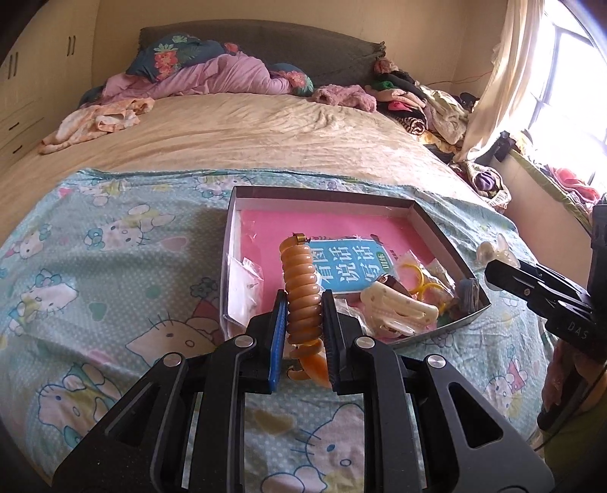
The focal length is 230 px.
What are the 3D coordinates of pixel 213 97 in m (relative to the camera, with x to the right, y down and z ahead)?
(-0.463, -0.743, 0.973)

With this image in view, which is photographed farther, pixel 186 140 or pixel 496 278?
pixel 186 140

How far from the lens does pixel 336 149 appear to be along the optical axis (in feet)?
1.96

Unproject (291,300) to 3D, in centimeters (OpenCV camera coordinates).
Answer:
(-0.6, 2.8, 11.1)

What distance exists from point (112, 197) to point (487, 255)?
0.49 meters

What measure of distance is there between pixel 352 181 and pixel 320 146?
0.20m

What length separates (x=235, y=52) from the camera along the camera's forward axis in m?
1.21

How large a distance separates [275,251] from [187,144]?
1.287ft

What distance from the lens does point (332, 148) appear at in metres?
0.59

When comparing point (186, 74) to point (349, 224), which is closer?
point (349, 224)

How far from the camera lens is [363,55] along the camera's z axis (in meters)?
1.47

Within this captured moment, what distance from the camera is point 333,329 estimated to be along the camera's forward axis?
0.09 m

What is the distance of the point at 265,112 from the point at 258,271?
77.0 centimetres

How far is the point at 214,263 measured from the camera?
0.772 feet

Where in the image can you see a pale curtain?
[493,87]

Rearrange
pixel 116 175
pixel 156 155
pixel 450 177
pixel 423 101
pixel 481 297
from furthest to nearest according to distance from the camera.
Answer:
pixel 423 101 > pixel 450 177 > pixel 156 155 > pixel 116 175 > pixel 481 297

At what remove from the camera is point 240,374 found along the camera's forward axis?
6.6 centimetres

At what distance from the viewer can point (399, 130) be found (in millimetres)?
1042
